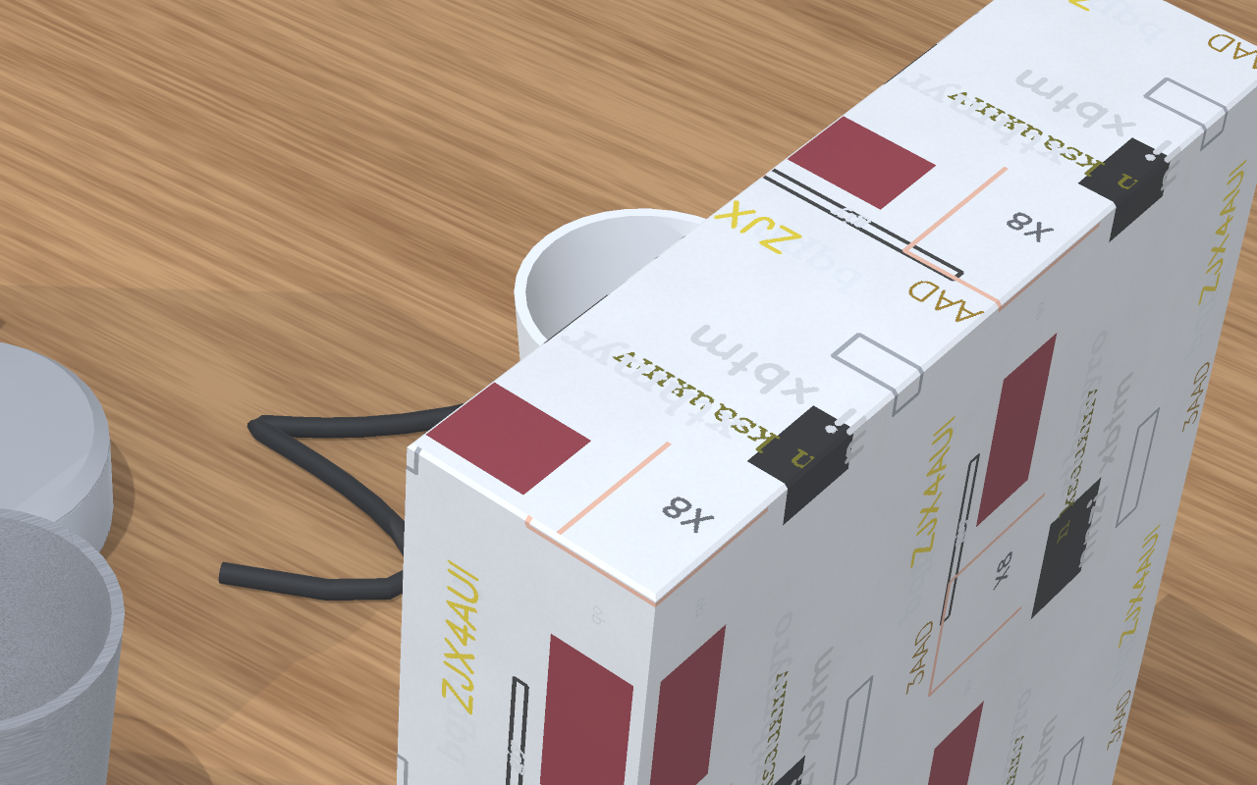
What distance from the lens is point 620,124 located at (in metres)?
1.127

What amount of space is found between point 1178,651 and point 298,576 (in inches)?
9.65

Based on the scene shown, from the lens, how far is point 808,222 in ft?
2.156

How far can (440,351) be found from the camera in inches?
40.95

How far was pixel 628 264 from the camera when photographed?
3.101 feet

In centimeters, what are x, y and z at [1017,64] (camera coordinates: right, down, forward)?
(7.8, -6.6, 69.8)

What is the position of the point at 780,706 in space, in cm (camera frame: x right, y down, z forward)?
(2.8, 5.9, 65.1)

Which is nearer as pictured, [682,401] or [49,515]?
[682,401]

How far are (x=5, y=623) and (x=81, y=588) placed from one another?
3.1cm

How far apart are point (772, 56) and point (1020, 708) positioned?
1.418 feet

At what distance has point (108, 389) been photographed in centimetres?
101.9

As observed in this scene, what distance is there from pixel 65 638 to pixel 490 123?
326 millimetres

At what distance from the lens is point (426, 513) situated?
0.612 meters

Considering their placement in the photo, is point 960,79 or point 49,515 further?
point 49,515

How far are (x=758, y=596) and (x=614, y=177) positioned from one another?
0.501 meters

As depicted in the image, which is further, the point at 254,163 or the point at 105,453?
the point at 254,163

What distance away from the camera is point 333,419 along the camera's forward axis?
3.302 feet

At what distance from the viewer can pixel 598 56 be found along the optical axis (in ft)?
3.782

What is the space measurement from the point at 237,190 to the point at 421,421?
0.406 ft

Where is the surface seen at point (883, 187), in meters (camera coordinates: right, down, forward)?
(0.049, -0.039, 0.666)

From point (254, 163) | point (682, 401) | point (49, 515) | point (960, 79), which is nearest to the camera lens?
point (682, 401)

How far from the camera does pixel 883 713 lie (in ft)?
2.292

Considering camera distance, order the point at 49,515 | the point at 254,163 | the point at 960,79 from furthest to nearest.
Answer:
the point at 254,163 > the point at 49,515 > the point at 960,79
